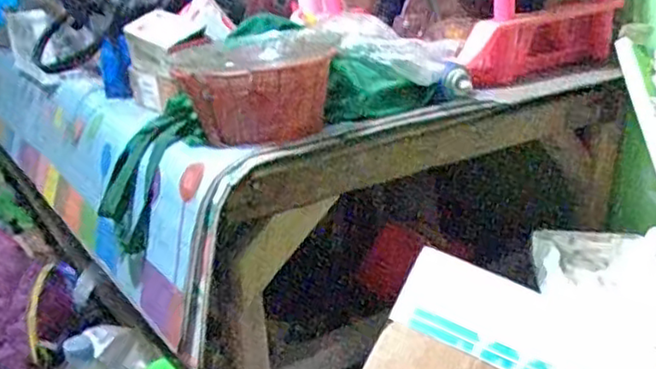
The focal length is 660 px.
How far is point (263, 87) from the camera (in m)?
0.750
